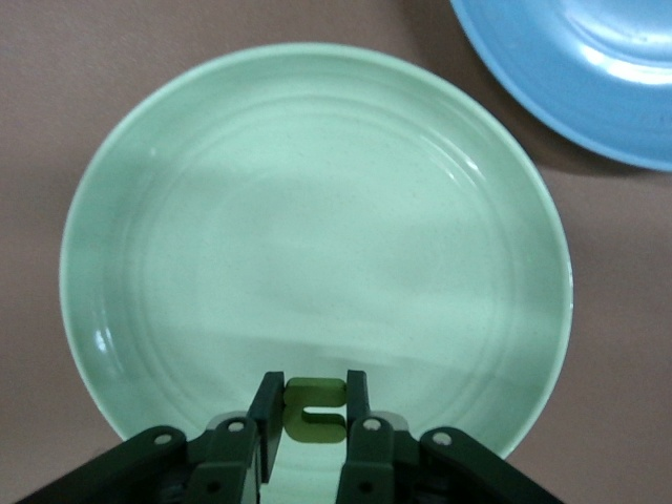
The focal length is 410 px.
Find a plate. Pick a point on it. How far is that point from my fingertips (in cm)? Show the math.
Where the fingertips would meet: pixel (313, 410), depth: about 16.4 cm
Plate: pixel (315, 210), depth: about 16.9 cm
Ahead = object depth - fingertip depth = 16.9 - 16.4 = 0.5 cm
Right of the fingertips: about 0.0 cm
Down from the fingertips: about -8.1 cm
Distance = sqrt(ahead^2 + right^2 + down^2) = sqrt(0.5^2 + 0.0^2 + (-8.1)^2) = 8.1 cm
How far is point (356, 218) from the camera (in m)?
0.169
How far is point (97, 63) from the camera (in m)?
0.165
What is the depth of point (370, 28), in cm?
15.6
